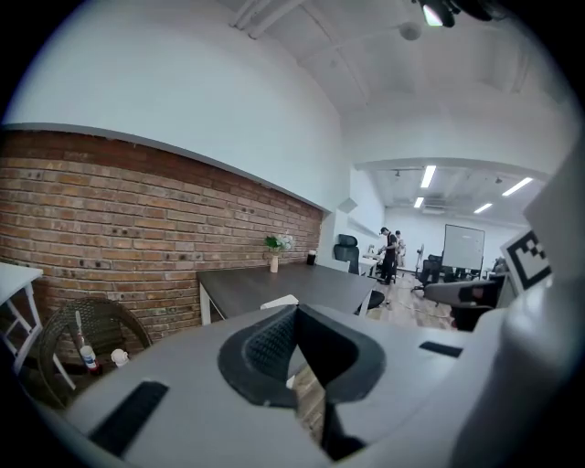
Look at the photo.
Prompt: Under 200 inches from the camera, the spot at pixel <403, 170>?
A: Yes
B: No
Response: A

Prompt: From this vantage point, how far off is the spot at pixel <220, 135>?
A: 44 inches
B: 26 inches
Response: B

Prompt: From the camera's point of view, which is nearer: the spot at pixel <175, 216> or the spot at pixel <377, 162>?
A: the spot at pixel <175, 216>
B: the spot at pixel <377, 162>
Response: A

